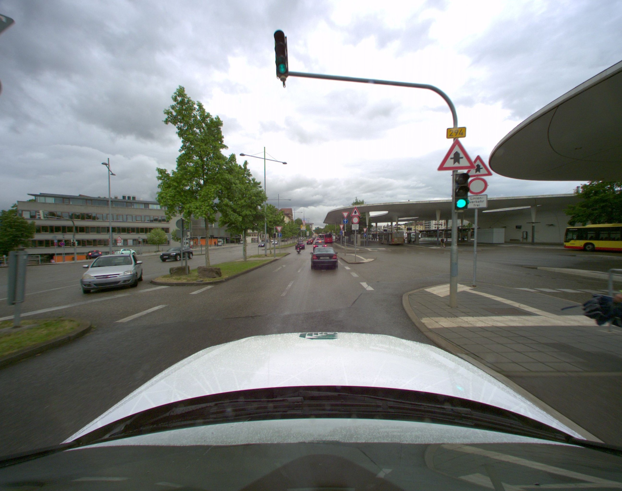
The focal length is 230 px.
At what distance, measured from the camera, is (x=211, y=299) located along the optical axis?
6902 millimetres

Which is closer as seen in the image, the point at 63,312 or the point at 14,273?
the point at 14,273

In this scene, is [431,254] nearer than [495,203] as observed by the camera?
Yes

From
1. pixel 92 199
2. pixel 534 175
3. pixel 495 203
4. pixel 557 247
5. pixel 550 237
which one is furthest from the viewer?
pixel 92 199

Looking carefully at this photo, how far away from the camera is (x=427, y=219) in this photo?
2957 inches

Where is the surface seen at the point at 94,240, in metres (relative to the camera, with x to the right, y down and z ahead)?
(-55.30, -0.86, 58.32)

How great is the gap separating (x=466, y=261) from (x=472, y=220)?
62.4 metres

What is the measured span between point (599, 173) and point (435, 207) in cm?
2361

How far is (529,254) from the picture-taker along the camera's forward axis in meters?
22.5

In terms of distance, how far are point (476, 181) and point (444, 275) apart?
4.46 meters

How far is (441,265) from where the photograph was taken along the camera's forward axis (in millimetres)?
15060

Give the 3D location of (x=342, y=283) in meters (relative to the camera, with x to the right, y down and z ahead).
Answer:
(1.05, 1.52, 8.98)

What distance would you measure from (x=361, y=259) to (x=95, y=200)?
73124 millimetres

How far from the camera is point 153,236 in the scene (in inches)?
2073

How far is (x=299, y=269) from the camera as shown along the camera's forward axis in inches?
569

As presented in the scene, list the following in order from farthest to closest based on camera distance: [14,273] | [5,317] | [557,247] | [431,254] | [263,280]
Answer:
1. [557,247]
2. [431,254]
3. [263,280]
4. [5,317]
5. [14,273]

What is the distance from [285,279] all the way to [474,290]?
23.0 feet

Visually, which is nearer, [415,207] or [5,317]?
[5,317]

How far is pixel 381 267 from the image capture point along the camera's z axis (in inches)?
555

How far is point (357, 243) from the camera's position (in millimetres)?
51025

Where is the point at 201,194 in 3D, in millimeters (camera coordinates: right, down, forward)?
(-5485, -2369, 11252)

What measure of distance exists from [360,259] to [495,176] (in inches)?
521

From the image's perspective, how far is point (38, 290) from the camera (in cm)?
1025
